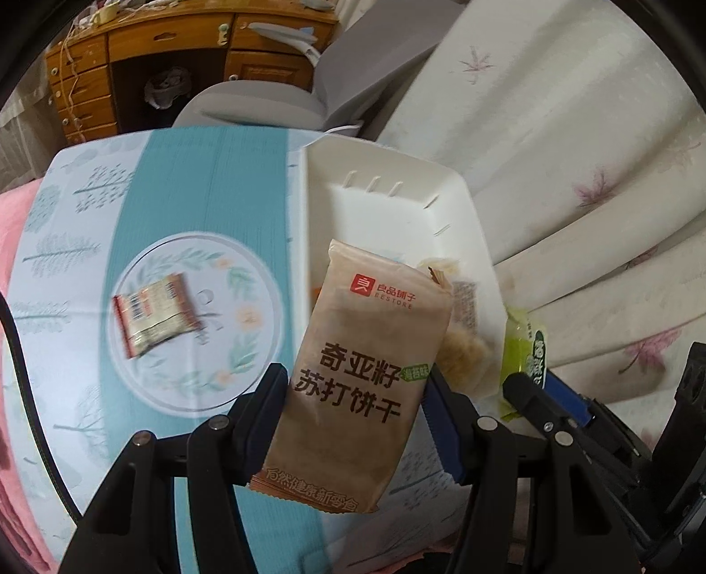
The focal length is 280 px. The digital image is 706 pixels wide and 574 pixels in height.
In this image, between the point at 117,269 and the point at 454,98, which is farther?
the point at 454,98

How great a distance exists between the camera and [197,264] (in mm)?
272

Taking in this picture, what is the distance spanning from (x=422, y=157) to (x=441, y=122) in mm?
80

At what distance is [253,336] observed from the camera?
0.271m

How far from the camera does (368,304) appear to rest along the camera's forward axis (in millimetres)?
112

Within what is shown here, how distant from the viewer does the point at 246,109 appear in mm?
356

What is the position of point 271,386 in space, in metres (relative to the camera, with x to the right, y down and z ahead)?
(-0.030, 0.036, 0.093)

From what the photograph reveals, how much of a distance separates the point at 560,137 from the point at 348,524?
1.630 ft

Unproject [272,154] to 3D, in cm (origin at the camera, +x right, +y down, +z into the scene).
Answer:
(-11.6, -19.5, 36.2)

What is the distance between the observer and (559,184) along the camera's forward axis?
219 millimetres

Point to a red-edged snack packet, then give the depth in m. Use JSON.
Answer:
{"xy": [156, 312], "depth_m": 0.226}

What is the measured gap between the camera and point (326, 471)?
0.092 metres

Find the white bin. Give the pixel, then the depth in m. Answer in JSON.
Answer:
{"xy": [382, 175], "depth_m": 0.370}

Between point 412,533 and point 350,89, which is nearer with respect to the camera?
point 412,533

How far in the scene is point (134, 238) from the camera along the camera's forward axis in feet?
0.815

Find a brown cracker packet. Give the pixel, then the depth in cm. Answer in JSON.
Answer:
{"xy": [364, 355], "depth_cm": 10.5}

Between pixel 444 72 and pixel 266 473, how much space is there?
0.489m

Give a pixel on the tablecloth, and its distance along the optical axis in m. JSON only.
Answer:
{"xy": [207, 184], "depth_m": 0.308}

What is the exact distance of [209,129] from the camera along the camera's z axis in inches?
13.29

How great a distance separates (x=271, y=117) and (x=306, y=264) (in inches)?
12.45

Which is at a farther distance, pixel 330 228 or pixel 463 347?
pixel 330 228

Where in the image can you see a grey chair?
(270, 99)
